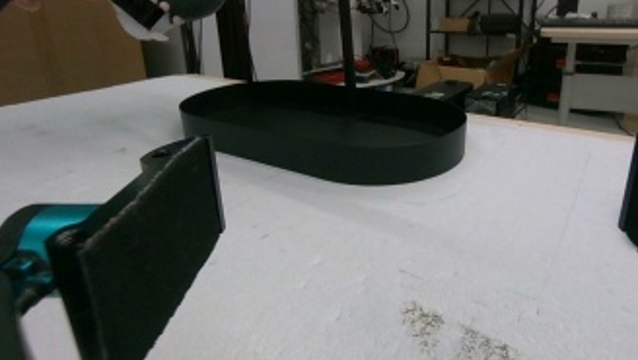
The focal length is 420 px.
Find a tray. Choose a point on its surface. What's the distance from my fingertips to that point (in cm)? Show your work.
Where the fingertips would meet: at (408, 158), depth ≈ 11.2 cm
Tray: at (288, 139), depth ≈ 32.4 cm
Forward = object depth - fingertip depth = 32.4 - 11.2 = 21.2 cm
Right of the fingertips ≈ -7.5 cm
Down from the fingertips ≈ -0.2 cm
Straight-line distance = √(forward² + right² + down²) = √(21.2² + (-7.5)² + (-0.2)²) = 22.5 cm
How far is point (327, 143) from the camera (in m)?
0.30
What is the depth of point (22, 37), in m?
1.63
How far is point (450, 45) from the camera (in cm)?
338.9
